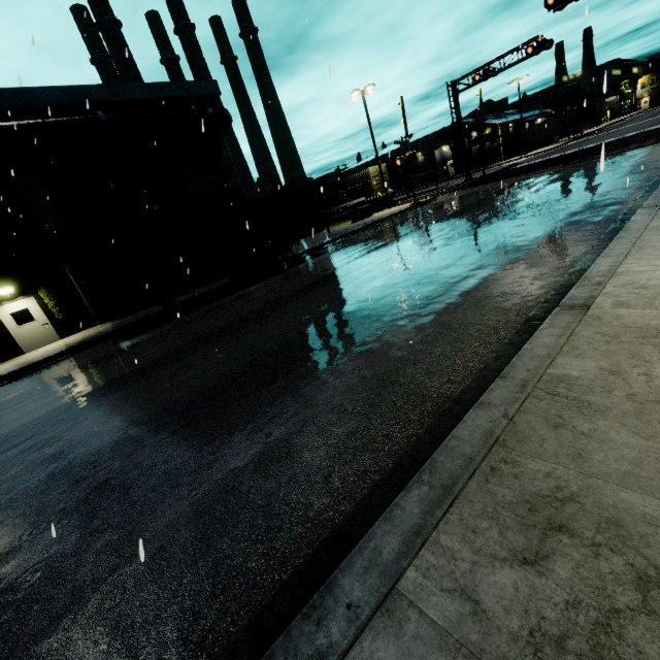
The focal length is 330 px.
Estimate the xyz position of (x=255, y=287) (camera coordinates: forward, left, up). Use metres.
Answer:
(14.78, 3.35, 1.92)

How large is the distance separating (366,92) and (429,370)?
3190 centimetres

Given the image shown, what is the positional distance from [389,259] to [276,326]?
5198 mm

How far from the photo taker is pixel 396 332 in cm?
559

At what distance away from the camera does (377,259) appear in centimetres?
1195

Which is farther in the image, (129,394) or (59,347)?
(59,347)

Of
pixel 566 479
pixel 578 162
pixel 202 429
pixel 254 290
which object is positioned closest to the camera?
pixel 566 479

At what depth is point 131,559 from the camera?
290 cm

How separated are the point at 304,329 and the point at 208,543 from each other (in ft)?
15.8

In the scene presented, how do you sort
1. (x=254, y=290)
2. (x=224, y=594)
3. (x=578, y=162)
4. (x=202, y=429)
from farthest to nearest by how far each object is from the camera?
(x=578, y=162) → (x=254, y=290) → (x=202, y=429) → (x=224, y=594)

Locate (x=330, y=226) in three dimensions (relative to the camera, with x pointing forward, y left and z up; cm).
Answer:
(3784, -6, 1189)

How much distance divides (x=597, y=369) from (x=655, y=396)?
473mm

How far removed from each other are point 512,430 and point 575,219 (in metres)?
8.75

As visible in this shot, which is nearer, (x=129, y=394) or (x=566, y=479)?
(x=566, y=479)

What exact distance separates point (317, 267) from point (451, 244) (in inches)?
235

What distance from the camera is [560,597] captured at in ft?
5.14

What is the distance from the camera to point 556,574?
1651 millimetres

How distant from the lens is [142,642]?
2.23m

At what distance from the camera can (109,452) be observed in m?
4.83

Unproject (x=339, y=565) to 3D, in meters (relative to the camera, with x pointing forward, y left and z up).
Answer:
(2.01, -0.06, -1.43)

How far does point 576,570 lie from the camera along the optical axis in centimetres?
164

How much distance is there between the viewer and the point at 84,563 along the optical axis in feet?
9.94

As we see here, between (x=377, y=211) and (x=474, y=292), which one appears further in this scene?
(x=377, y=211)
